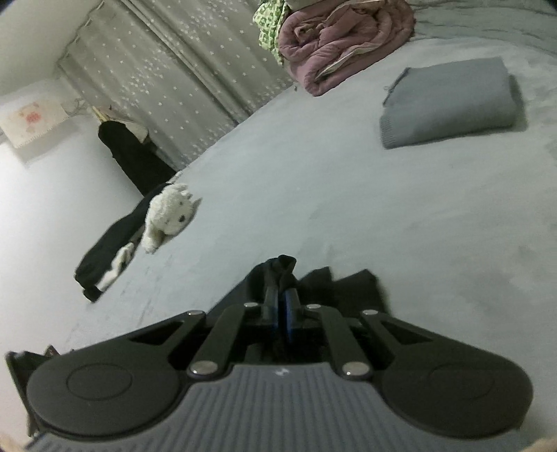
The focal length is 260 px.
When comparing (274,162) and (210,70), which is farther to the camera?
(210,70)

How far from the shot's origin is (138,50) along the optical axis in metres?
1.719

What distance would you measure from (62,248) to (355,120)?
2.036m

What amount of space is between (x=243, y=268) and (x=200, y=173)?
82.6 cm

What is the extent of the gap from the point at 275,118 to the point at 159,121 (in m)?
1.851

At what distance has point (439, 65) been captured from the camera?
0.899 feet

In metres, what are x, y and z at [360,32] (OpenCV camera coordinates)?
(0.262, -0.646, 0.633)

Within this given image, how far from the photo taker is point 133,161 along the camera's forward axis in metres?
2.196

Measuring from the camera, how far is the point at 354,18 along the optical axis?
59.9 cm

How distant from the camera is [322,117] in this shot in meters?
0.581

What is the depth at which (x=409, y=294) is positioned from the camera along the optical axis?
0.577ft

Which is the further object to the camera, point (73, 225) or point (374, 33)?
point (73, 225)

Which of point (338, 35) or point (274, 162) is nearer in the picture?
point (274, 162)

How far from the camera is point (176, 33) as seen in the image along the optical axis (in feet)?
5.478

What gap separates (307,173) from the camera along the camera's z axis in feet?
1.397

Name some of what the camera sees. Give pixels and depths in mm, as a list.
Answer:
- folded grey garment (449, 104): 229 mm
- white plush toy (169, 216): 669 mm

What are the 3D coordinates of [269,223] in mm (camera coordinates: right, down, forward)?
(-17, -10, 391)

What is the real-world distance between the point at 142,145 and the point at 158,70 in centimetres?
77.3
